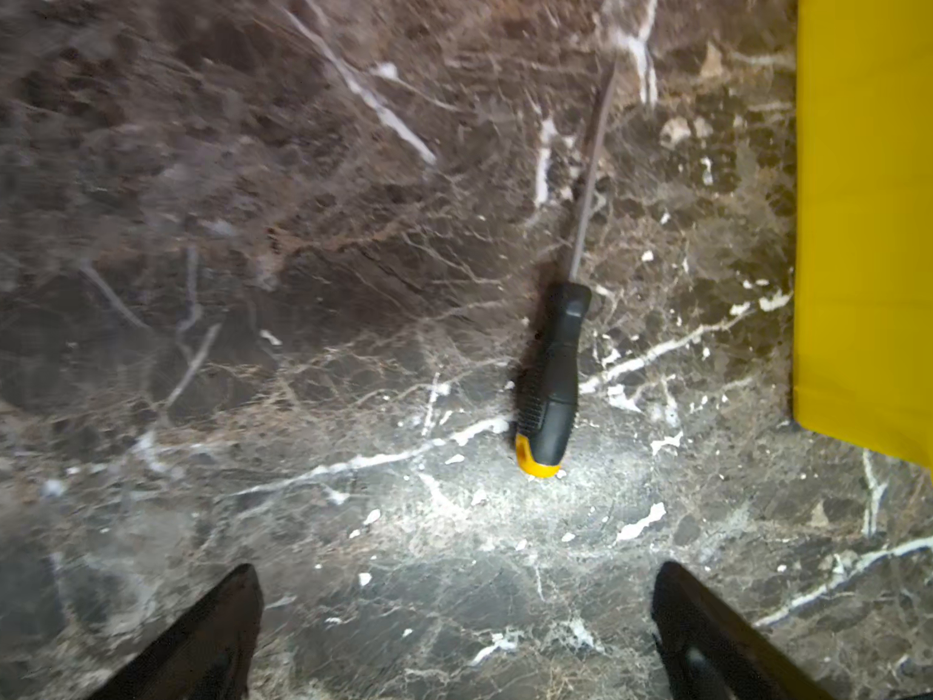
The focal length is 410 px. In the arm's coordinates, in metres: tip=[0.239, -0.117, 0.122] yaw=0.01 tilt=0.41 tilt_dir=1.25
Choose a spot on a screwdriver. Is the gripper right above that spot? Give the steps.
Screwdriver: pixel (549, 398)
Going straight down, the gripper lands at: (423, 445)
Error right in the image ≈ 0.056 m
Error up in the image ≈ 0.025 m
Image right, in the arm's axes = (cos(yaw), sin(yaw)) = (cos(0.01), sin(0.01)) = (1.000, 0.010)
Image up, in the arm's axes = (-sin(yaw), cos(yaw)) = (-0.010, 1.000)
Move = error right × image right + error up × image up = 0.056 × (1.000, 0.010) + 0.025 × (-0.010, 1.000) = (0.056, 0.026) m
Target = tip + move = (0.239, -0.117) + (0.056, 0.026) = (0.295, -0.091) m
Length of the move = √(0.056² + 0.026²) = 0.062 m
Lined up (within 0.02 m)? 0.062 ≥ 0.02, so no
